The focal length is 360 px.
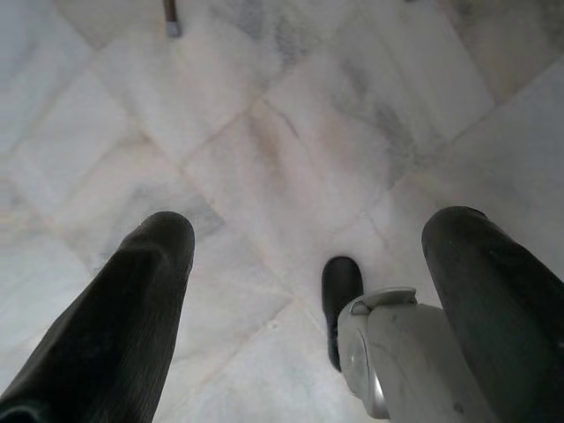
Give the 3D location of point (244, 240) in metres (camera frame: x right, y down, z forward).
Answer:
(-0.069, 0.049, 0.608)

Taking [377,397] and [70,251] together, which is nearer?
[377,397]

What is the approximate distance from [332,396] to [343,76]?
0.538 metres

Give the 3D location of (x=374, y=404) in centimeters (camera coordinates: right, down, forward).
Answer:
(6.9, 14.8, 27.3)

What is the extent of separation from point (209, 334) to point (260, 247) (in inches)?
6.76

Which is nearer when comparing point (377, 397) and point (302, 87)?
point (377, 397)

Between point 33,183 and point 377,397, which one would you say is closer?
point 377,397

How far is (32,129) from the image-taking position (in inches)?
25.14

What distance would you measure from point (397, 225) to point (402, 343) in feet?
1.357

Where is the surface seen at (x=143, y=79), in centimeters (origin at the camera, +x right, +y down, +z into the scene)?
(-25.1, -23.3, 62.8)

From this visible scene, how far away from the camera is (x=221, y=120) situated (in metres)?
0.619

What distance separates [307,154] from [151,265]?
55.2 cm

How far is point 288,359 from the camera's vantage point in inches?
23.36

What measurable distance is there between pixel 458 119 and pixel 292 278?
0.388 metres

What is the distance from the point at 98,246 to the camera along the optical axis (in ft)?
2.047

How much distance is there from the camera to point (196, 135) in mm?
621

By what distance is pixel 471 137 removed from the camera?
0.598 m

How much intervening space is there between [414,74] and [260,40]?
0.272 meters

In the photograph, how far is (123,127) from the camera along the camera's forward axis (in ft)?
2.061

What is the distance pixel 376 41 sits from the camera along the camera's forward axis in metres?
0.611

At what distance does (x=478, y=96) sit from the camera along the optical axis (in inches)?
23.62
